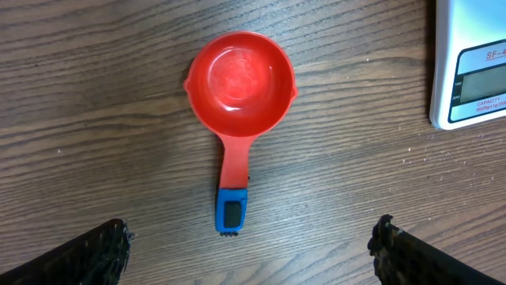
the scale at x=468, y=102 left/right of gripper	Right.
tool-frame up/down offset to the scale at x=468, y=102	Up: 15 mm.
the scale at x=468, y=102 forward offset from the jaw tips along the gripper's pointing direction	115 mm.
